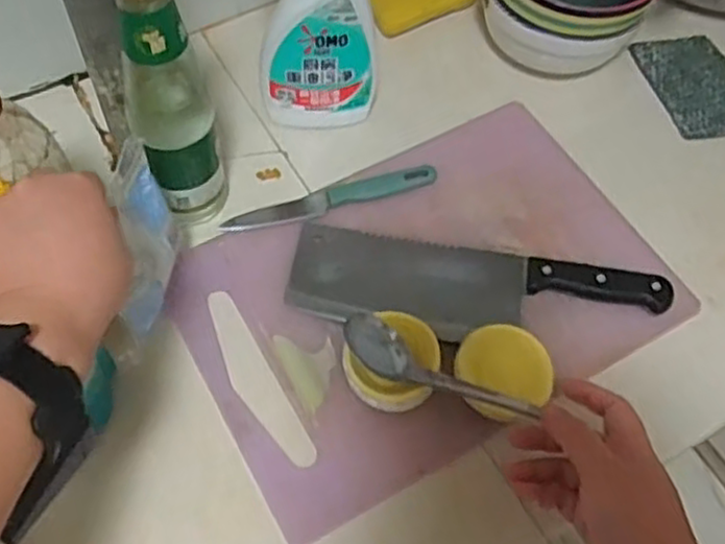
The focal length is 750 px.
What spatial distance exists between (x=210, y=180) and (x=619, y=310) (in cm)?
33.9

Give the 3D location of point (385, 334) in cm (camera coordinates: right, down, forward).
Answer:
(1.6, 4.5, 54.7)

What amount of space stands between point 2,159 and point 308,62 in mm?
249

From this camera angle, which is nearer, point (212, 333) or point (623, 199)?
point (212, 333)

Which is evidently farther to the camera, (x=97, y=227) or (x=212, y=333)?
(x=212, y=333)

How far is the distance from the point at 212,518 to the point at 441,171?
34.0 centimetres

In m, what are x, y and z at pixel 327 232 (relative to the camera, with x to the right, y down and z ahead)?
(-0.030, -0.033, 0.620)

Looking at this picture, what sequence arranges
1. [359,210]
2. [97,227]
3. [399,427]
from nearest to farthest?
1. [97,227]
2. [399,427]
3. [359,210]

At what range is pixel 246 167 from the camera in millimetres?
660

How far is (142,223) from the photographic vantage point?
51.1 centimetres

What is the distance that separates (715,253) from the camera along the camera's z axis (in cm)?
65.4

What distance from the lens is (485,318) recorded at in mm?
597

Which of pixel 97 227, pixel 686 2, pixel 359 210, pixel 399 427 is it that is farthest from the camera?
pixel 686 2

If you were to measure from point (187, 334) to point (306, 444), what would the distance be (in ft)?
0.416

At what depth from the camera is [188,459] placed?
0.540 meters

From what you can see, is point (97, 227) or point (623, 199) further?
point (623, 199)

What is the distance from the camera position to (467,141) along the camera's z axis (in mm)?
683

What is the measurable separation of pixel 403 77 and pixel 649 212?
0.829 ft

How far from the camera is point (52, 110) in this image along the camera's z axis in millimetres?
675

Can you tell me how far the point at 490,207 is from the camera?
65.2cm

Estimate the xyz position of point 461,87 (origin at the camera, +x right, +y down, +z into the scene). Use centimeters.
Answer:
(9.4, -17.6, 71.6)

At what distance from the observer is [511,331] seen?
0.565 m

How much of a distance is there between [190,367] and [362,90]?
0.275 meters
